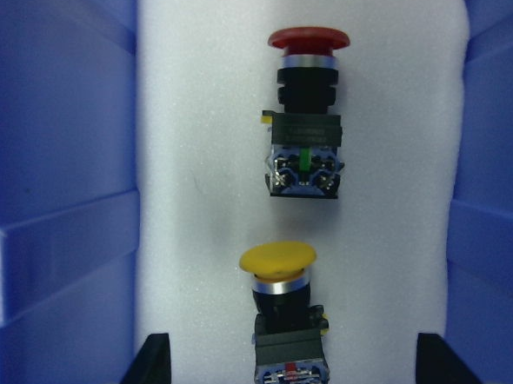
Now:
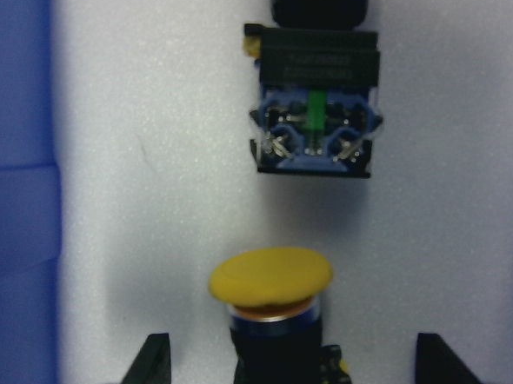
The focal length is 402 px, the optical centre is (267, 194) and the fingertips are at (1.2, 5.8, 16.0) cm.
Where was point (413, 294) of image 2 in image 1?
[371, 271]
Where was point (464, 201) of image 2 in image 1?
[403, 211]
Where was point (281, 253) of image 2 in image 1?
[283, 244]
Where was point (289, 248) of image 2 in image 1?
[289, 241]
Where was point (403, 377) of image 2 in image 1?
[365, 327]
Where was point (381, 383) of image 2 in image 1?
[351, 331]
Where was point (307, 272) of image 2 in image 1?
[300, 256]
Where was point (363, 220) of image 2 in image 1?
[337, 223]
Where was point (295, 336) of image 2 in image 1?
[293, 294]
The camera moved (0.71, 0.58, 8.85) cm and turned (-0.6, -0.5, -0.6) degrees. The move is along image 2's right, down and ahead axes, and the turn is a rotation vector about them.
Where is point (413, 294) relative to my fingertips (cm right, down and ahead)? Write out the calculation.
In image 1: (371, 271)
Lens distortion: small
Corrected for the turn = (371, 271) rotated by (0.6, 0.5, 0.6) degrees = (374, 268)
Shift in x = 374 - 413 = -39 px
Pixels from centre = 374 - 267 = 107 px
Depth = (focal length * move right - pixels from centre * move ahead) / shift = (402 * 0.71 - 107 * 8.85) / (-39) = (285.42 - 946.95) / (-39) = -661.53 / (-39) = 17.0 cm
Right of the camera = (x - centre x) * depth / focal length = (413 - 267) * 17.0 / 402 = 6.2 cm
Down from the camera = (y - centre y) * depth / focal length = (294 - 194) * 17.0 / 402 = 4.2 cm
From the fingertips = (right, down, depth) - fingertips = (6.2, 4.2, 17.0) - (1.2, 5.8, 16.0) = (5.0, -1.6, 1.0) cm
Between the fingers? no
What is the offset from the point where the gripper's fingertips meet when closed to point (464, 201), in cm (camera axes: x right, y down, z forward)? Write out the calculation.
In image 1: (403, 211)
Lens distortion: small
Corrected for the turn = (403, 211) rotated by (0.6, 0.5, 0.6) degrees = (407, 208)
Shift in x = 407 - 464 = -57 px
Pixels from centre = 407 - 267 = 140 px
Depth = (focal length * move right - pixels from centre * move ahead) / shift = (402 * 0.71 - 140 * 8.85) / (-57) = (285.42 - 1239) / (-57) = -953.58 / (-57) = 16.7 cm
Right of the camera = (x - centre x) * depth / focal length = (464 - 267) * 16.7 / 402 = 8.2 cm
Down from the camera = (y - centre y) * depth / focal length = (201 - 194) * 16.7 / 402 = 0.3 cm
From the fingertips = (right, down, depth) - fingertips = (8.2, 0.3, 16.7) - (1.2, 5.8, 16.0) = (7.0, -5.5, 0.7) cm
Between the fingers? no
